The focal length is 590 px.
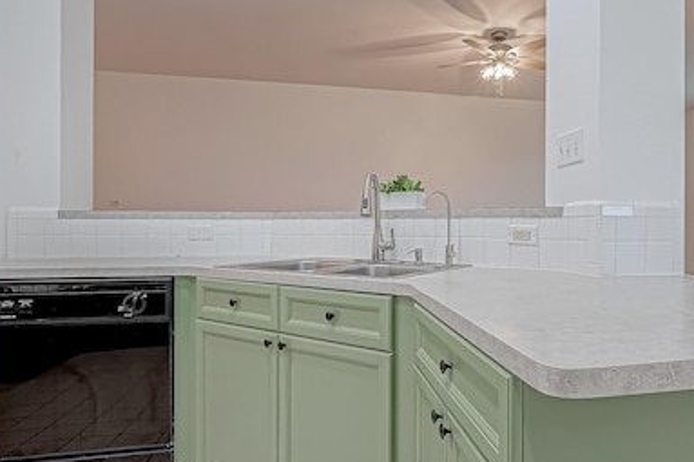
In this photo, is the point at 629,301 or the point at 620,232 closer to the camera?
the point at 629,301

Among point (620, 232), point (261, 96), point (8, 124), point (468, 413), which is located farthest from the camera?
point (261, 96)

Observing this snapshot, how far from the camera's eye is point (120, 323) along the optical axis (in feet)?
7.33

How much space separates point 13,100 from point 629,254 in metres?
2.49

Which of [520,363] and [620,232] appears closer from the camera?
[520,363]

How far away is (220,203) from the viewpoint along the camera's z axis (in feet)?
21.9

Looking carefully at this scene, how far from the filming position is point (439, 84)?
21.6 feet

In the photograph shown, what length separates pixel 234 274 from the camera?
212cm

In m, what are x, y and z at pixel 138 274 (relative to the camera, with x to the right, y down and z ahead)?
(-0.74, 0.15, 2.25)

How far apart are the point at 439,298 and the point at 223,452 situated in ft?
4.19

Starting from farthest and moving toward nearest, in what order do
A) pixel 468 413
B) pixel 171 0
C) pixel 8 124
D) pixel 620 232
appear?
pixel 171 0 > pixel 8 124 > pixel 620 232 > pixel 468 413

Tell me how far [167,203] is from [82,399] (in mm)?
4534

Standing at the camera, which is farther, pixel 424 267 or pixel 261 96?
pixel 261 96

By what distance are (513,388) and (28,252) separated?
2406mm

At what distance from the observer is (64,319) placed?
2208mm

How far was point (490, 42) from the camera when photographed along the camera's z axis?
468 cm

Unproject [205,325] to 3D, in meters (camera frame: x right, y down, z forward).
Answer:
(-0.50, 0.33, 2.24)

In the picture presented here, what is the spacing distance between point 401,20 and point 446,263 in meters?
3.15

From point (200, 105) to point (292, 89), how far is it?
102 cm

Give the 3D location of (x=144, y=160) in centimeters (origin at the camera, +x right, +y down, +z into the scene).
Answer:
(-213, -77, 654)

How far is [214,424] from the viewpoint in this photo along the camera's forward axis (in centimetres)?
225

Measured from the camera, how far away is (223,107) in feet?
21.8

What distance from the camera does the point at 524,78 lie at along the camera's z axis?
6368mm
